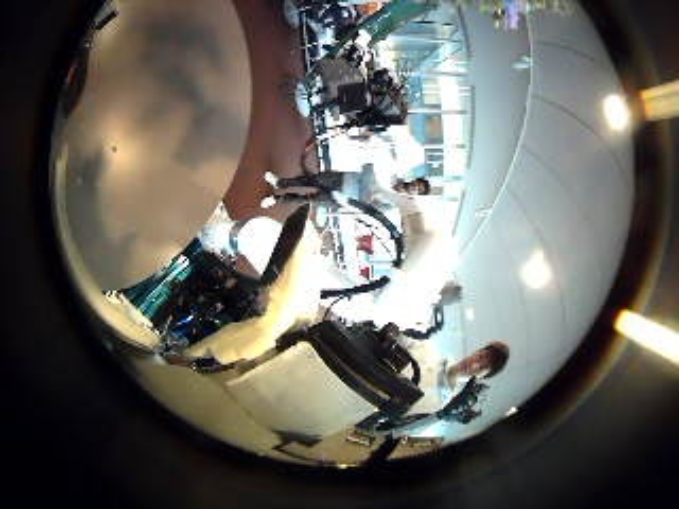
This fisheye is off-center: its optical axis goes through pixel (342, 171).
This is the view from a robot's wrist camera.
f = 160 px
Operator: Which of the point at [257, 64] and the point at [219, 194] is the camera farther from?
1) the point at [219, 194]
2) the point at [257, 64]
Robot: 2
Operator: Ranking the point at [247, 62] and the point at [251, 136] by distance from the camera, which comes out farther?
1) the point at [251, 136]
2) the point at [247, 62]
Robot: 1
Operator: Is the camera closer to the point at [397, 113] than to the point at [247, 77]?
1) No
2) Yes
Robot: 2
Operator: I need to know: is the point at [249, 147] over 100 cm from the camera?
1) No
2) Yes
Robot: 2
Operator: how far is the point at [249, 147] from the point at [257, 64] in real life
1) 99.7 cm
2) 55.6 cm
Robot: 1
